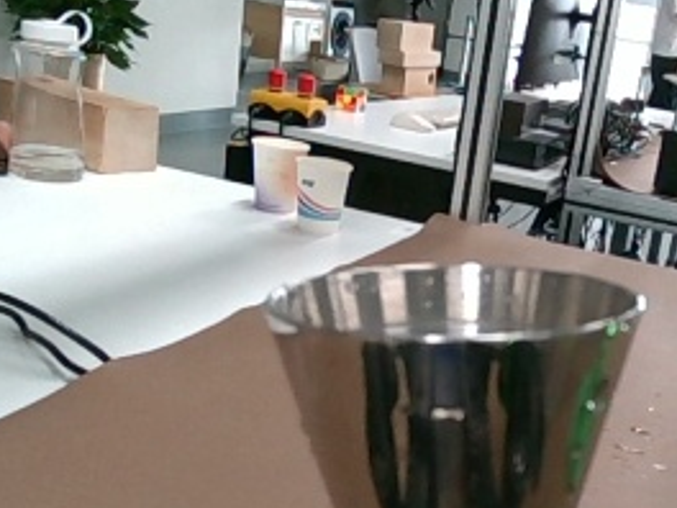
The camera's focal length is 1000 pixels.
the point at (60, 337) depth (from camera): 826 millimeters
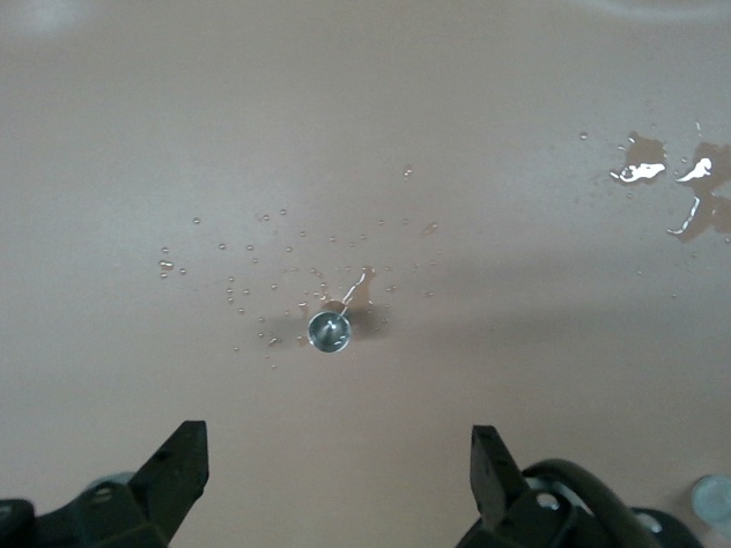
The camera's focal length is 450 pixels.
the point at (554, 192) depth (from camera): 613 millimeters
